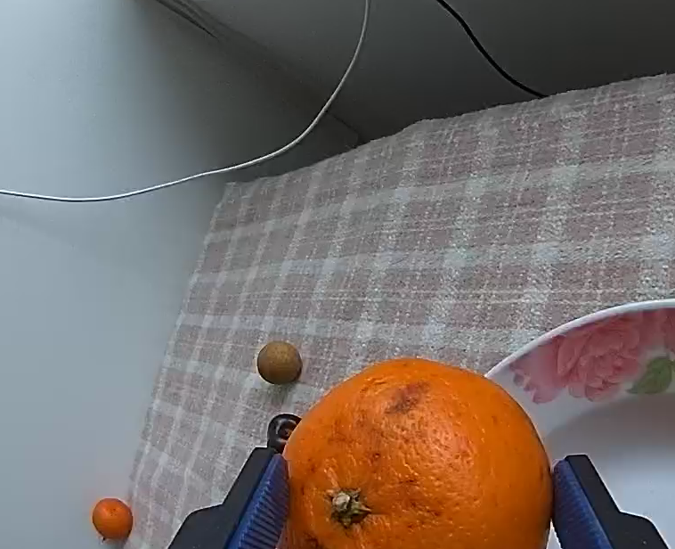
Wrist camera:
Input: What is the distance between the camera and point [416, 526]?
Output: 9.6 centimetres
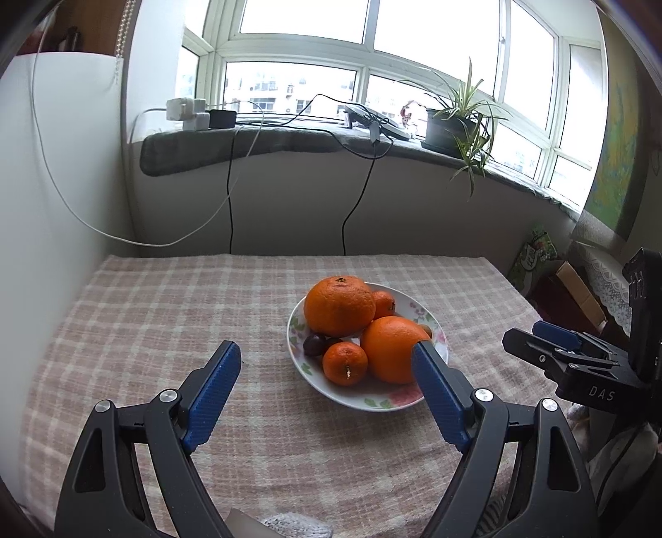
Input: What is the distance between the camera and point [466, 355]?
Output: 28.2 centimetres
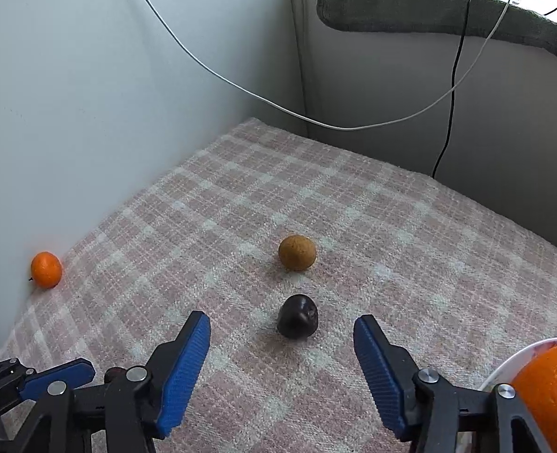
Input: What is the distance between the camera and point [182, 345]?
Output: 8.9 centimetres
